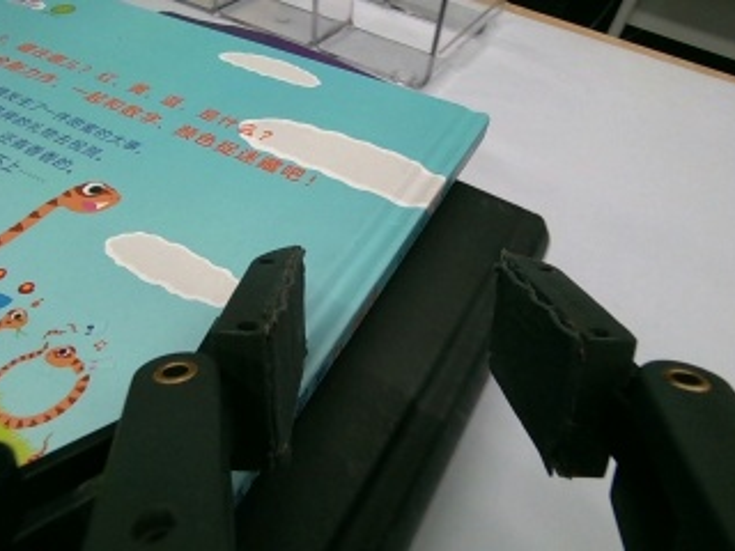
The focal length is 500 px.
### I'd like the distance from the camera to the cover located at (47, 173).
145 mm

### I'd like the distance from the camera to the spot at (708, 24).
1495 mm

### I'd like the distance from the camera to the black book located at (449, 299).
147 mm

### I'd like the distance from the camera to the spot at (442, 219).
169 mm

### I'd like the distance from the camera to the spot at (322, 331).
104 mm

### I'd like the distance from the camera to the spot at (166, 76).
188 mm

